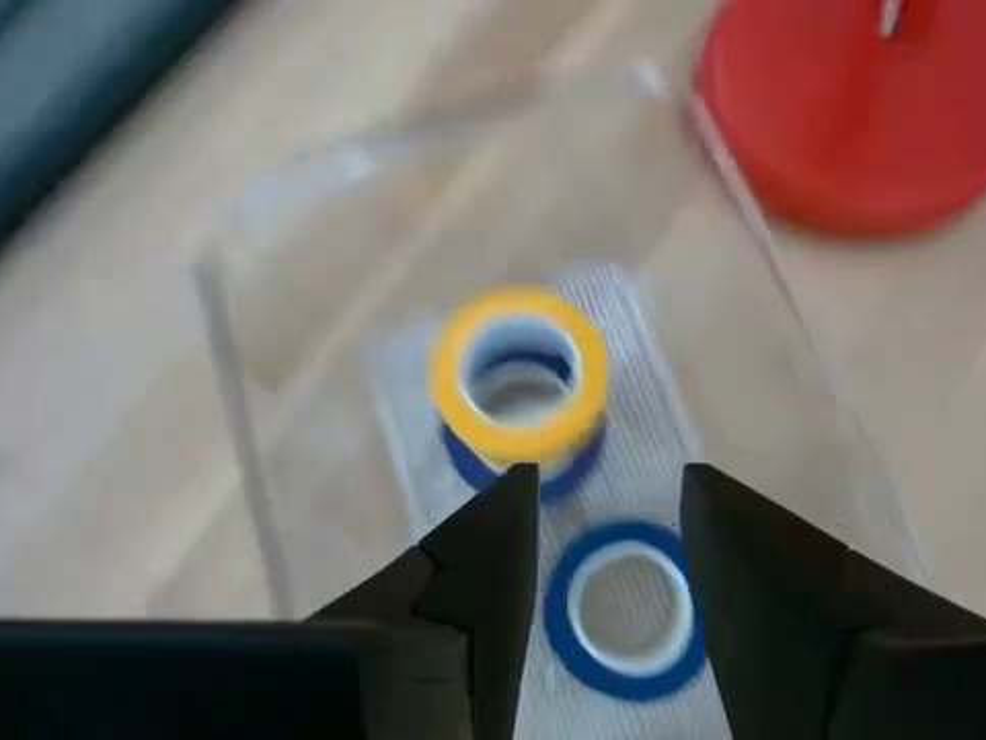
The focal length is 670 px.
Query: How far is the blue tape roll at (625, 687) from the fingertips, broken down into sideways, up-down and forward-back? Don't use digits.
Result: Right two centimetres, then down thirteen centimetres, then forward nine centimetres.
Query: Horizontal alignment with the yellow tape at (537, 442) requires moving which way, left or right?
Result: Left.
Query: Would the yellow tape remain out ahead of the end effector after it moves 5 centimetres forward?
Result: Yes.
